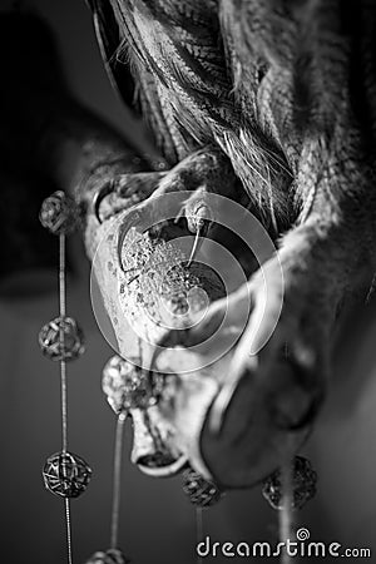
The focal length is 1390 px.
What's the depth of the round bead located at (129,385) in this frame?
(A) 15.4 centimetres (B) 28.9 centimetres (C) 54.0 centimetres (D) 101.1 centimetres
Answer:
C
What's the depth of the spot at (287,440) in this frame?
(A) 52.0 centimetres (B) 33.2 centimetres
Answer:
A
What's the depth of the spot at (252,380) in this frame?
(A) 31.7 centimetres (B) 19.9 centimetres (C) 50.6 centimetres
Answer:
C
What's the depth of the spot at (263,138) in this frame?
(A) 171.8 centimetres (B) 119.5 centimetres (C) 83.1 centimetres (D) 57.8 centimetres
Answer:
D
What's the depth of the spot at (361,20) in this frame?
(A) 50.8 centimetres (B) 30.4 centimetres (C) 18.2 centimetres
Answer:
A
